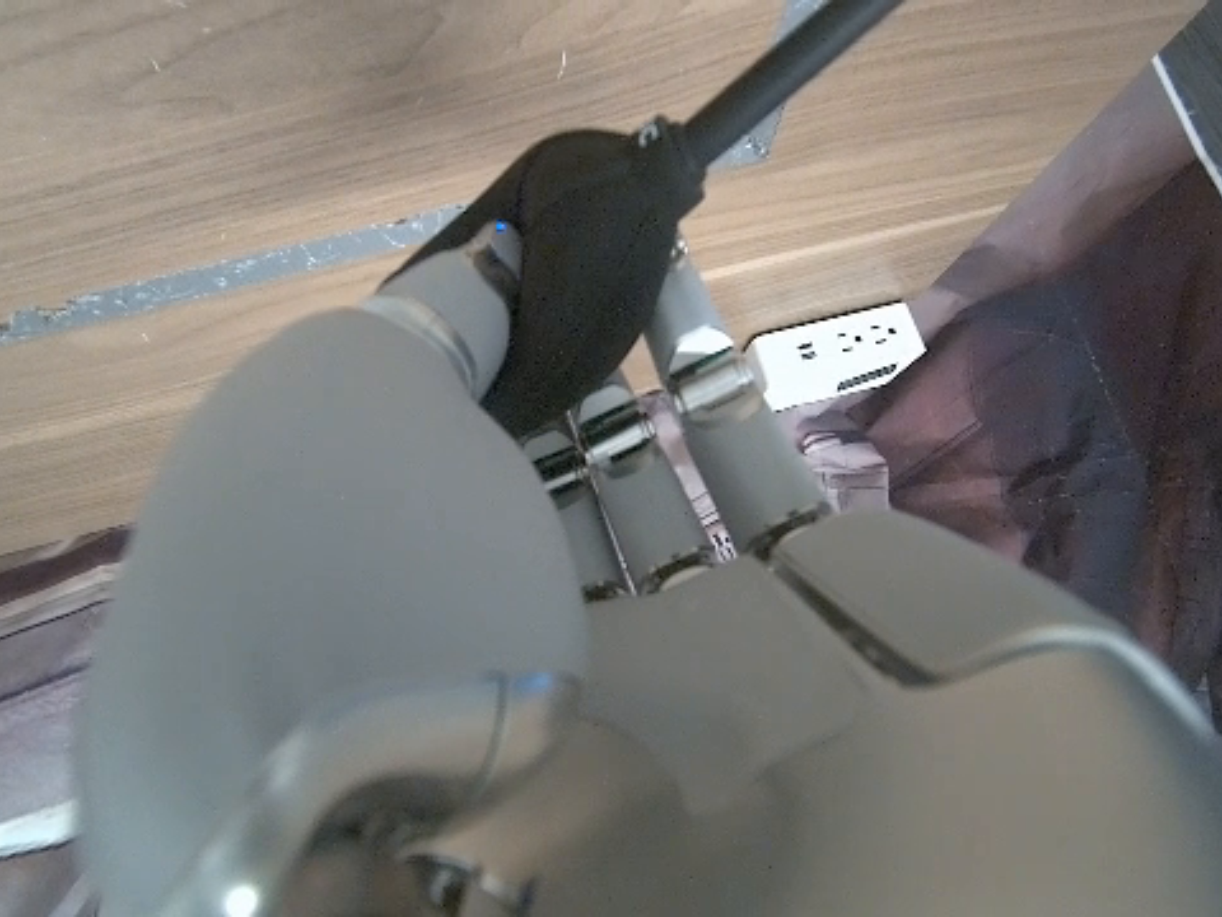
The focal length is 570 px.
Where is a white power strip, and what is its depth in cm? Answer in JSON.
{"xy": [831, 357], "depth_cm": 47.7}
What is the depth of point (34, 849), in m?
0.450
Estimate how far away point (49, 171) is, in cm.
21.0
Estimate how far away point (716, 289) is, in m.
0.397
